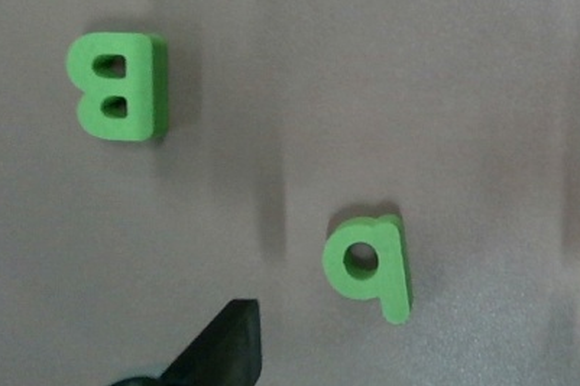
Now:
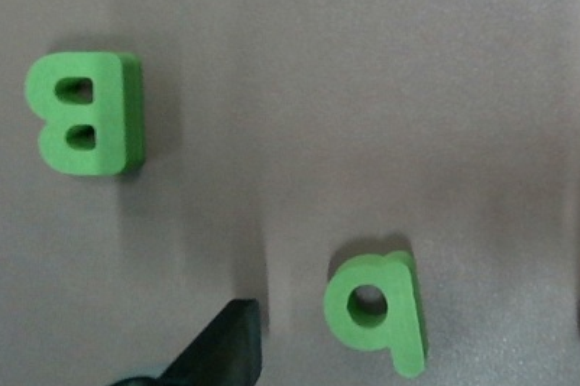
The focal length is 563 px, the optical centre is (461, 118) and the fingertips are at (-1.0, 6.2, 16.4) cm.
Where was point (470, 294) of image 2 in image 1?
[451, 254]
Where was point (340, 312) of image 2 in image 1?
[337, 266]
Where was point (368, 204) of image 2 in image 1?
[363, 172]
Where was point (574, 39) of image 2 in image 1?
[549, 33]
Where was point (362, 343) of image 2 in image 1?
[355, 293]
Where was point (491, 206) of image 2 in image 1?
[472, 177]
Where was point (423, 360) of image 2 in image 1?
[408, 311]
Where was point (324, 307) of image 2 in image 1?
[323, 260]
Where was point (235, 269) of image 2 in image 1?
[245, 227]
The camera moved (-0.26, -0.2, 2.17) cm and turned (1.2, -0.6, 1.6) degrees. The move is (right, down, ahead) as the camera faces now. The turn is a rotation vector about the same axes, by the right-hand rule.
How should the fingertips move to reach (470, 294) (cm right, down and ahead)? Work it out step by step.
Match in image 1: (451, 254)
Lens distortion: small
Without the rotation = (451, 254) rotated by (-1.2, 0.6, -1.6) degrees = (461, 267)
Disparity in y = 267 - 294 = -27 px
Pixels from centre = 267 - 118 = 149 px
Depth = (focal length × move down - pixels from centre × move ahead) / disparity = (563 × (-0.2) - 149 × 2.17) / (-27) = (-112.6 - 323.33) / (-27) = -435.93 / (-27) = 16.1 cm
Right of the camera = (x - centre x) × depth / focal length = (470 - 461) × 16.1 / 563 = 0.3 cm
Down from the camera = (y - centre y) × depth / focal length = (294 - 118) × 16.1 / 563 = 5.0 cm
Offset = (right, down, depth) - fingertips = (0.3, 5.0, 16.1) - (-1.0, 6.2, 16.4) = (1.3, -1.2, -0.3) cm
Between the fingers? maybe
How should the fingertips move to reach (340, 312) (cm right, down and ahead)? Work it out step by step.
Match in image 1: (337, 266)
Lens distortion: small
Without the rotation = (337, 266) rotated by (-1.2, 0.6, -1.6) degrees = (347, 282)
Disparity in y = 282 - 312 = -30 px
Pixels from centre = 282 - 118 = 164 px
Depth = (focal length × move down - pixels from centre × move ahead) / disparity = (563 × (-0.2) - 164 × 2.17) / (-30) = (-112.6 - 355.88) / (-30) = -468.48 / (-30) = 15.6 cm
Right of the camera = (x - centre x) × depth / focal length = (340 - 461) × 15.6 / 563 = -3.4 cm
Down from the camera = (y - centre y) × depth / focal length = (312 - 118) × 15.6 / 563 = 5.4 cm
Offset = (right, down, depth) - fingertips = (-3.4, 5.4, 15.6) - (-1.0, 6.2, 16.4) = (-2.4, -0.8, -0.8) cm
Between the fingers? maybe
